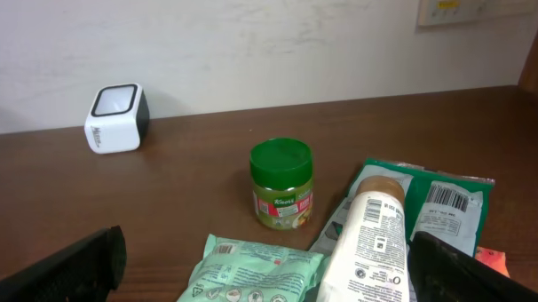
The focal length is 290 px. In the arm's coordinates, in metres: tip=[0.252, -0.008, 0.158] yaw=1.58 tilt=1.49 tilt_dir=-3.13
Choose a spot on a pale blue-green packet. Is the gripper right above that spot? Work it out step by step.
Pale blue-green packet: at (247, 271)
Where the gripper would land: below the image
Error right in the image: about -0.024 m
Error up in the image: about 0.091 m
Image right, in the arm's axes = (cos(yaw), sin(yaw)) = (cos(1.58), sin(1.58)) = (-0.009, 1.000)
Image up, in the arm's axes = (-sin(yaw), cos(yaw)) = (-1.000, -0.009)
Move = error right * image right + error up * image up = -0.024 * (-0.009, 1.000) + 0.091 * (-1.000, -0.009) = (-0.091, -0.025) m
Goal = tip + move = (0.252, -0.008) + (-0.091, -0.025) = (0.161, -0.033) m
Distance to move = sqrt((-0.091)^2 + (-0.025)^2) = 0.094 m
Lined up (within 0.02 m)? 0.094 >= 0.02, so no
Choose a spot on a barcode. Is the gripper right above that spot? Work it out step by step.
Barcode: at (444, 195)
Where the gripper would land: below the image
Error right in the image: about 0.181 m
Error up in the image: about 0.168 m
Image right, in the arm's axes = (cos(yaw), sin(yaw)) = (cos(1.58), sin(1.58)) = (-0.009, 1.000)
Image up, in the arm's axes = (-sin(yaw), cos(yaw)) = (-1.000, -0.009)
Move = error right * image right + error up * image up = 0.181 * (-0.009, 1.000) + 0.168 * (-1.000, -0.009) = (-0.170, 0.179) m
Goal = tip + move = (0.252, -0.008) + (-0.170, 0.179) = (0.082, 0.171) m
Distance to move = sqrt((-0.170)^2 + 0.179^2) = 0.247 m
Lined up (within 0.02 m)? 0.247 >= 0.02, so no
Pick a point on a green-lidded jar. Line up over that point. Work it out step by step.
Green-lidded jar: at (280, 156)
Where the gripper would land: below the image
Error right in the image: about 0.014 m
Error up in the image: about 0.184 m
Image right, in the arm's axes = (cos(yaw), sin(yaw)) = (cos(1.58), sin(1.58)) = (-0.009, 1.000)
Image up, in the arm's axes = (-sin(yaw), cos(yaw)) = (-1.000, -0.009)
Move = error right * image right + error up * image up = 0.014 * (-0.009, 1.000) + 0.184 * (-1.000, -0.009) = (-0.184, 0.012) m
Goal = tip + move = (0.252, -0.008) + (-0.184, 0.012) = (0.068, 0.004) m
Distance to move = sqrt((-0.184)^2 + 0.012^2) = 0.184 m
Lined up before moving (within 0.02 m)? 0.184 >= 0.02, so no
